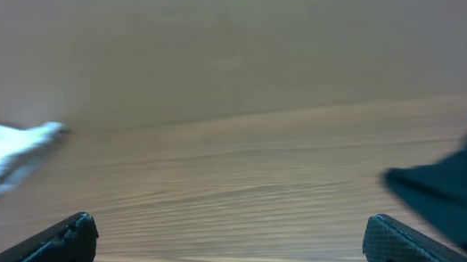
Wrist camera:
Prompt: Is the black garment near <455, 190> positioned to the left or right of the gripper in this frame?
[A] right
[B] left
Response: A

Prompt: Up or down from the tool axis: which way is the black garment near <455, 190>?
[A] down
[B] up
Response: A

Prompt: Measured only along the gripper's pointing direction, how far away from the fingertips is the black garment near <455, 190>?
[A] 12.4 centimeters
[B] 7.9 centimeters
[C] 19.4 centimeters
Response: C

